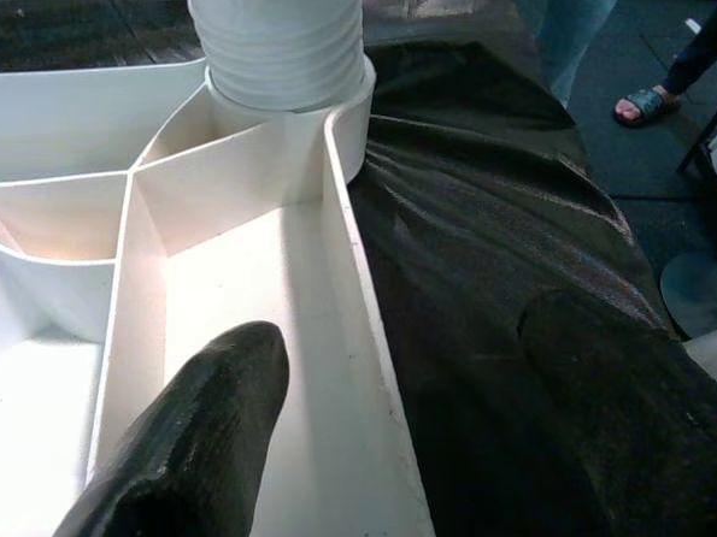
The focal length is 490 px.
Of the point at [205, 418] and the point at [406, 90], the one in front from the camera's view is the point at [205, 418].
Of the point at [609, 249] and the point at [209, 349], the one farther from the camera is the point at [609, 249].
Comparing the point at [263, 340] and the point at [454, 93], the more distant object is the point at [454, 93].
